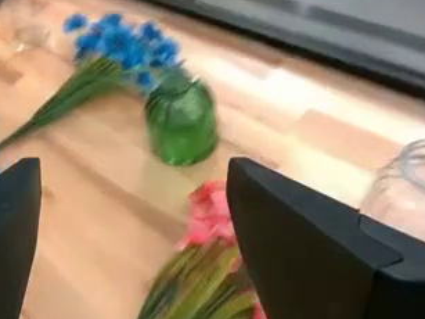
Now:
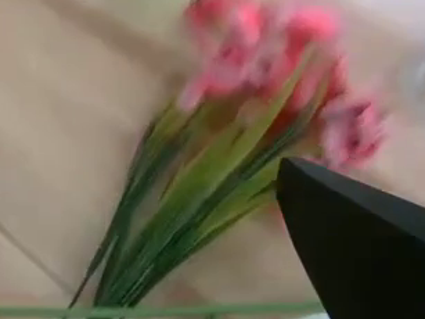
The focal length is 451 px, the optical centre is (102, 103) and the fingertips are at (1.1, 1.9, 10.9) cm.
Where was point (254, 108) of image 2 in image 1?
[224, 256]
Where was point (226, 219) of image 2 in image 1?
out of view
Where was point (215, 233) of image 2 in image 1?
out of view
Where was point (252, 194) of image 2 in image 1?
out of view
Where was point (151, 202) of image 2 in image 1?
out of view
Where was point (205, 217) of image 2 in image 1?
out of view
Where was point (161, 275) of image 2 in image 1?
out of view
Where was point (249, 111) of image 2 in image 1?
[221, 258]
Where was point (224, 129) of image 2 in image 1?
[206, 269]
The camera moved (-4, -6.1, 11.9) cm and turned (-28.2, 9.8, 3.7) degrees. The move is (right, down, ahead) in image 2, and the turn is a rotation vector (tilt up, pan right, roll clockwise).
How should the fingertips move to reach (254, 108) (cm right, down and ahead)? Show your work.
Match in image 1: (224, 256)
Lens distortion: small
With the camera's turn undone = (224, 256) rotated by (28.2, -9.8, -3.7) degrees = (142, 21)
Parallax in x = 142 − 254 = -112 px
Pixels from centre = 142 − 102 = 40 px
Depth = (focal length × move right − pixels from centre × move ahead) / parallax = (451 × (-4) − 40 × 11.9) / (-112) = (-1804 − 476) / (-112) = -2280 / (-112) = 20.4 cm
Right of the camera = (x − centre x) × depth / focal length = (254 − 102) × 20.4 / 451 = 6.9 cm
Down from the camera = (y − centre y) × depth / focal length = (108 − 103) × 20.4 / 451 = 0.2 cm
Offset = (right, down, depth) − fingertips = (6.9, 0.2, 20.4) − (1.1, 1.9, 10.9) = (5.8, -1.7, 9.5) cm
Would closing now pinch that exact spot? no
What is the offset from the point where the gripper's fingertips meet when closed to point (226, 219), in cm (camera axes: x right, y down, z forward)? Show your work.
Match in image 1: out of view, so can't triangulate
Depth ≈ 21.1 cm
Right of the camera = (x − centre x) × depth / focal length = (226 − 102) × 21.1 / 451 = 5.8 cm
Down from the camera = (y − centre y) × depth / focal length = (219 − 103) × 21.1 / 451 = 5.4 cm
Offset = (right, down, depth) − fingertips = (5.8, 5.4, 21.1) − (1.1, 1.9, 10.9) = (4.7, 3.5, 10.2) cm
Would closing now pinch that exact spot? no
